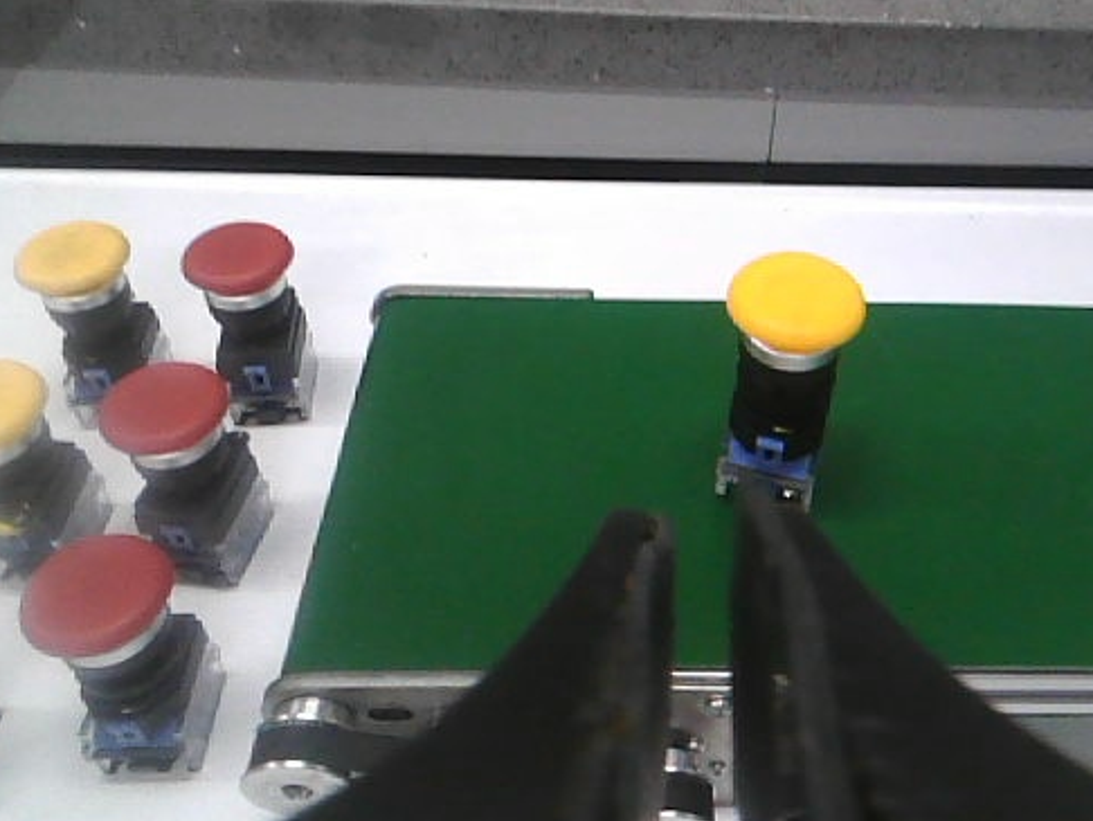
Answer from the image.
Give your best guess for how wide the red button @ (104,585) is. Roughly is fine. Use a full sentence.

The red button @ (104,585) is roughly 4 centimeters across.

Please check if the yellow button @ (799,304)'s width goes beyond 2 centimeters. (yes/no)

Yes

